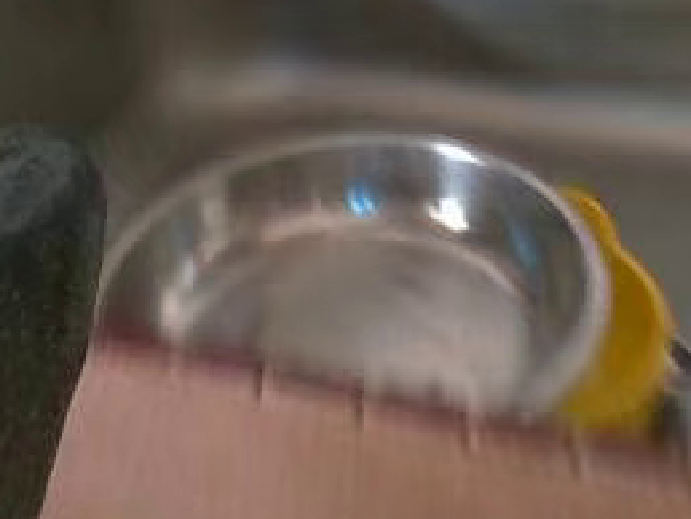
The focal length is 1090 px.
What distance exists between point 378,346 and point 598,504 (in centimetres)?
18.8

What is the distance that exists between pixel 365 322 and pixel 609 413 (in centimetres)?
8.9

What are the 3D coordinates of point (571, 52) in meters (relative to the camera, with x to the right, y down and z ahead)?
(0.109, -0.100, 0.507)

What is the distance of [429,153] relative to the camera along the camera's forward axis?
1.332ft

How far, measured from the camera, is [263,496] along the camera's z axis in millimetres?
193

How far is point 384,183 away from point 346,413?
217mm

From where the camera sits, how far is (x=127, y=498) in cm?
19.4

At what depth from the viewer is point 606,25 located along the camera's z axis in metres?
0.49

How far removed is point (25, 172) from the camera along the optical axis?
0.287 ft

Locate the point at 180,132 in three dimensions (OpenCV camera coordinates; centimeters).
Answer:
(-8.2, -6.4, 53.3)

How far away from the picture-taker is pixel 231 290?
399 mm

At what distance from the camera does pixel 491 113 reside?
0.53 metres

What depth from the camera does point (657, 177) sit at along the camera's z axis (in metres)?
0.50

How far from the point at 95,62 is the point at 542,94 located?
215 mm

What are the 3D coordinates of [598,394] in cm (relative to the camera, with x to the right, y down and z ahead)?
(7.7, 4.0, 33.6)

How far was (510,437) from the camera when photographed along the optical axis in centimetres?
19.8
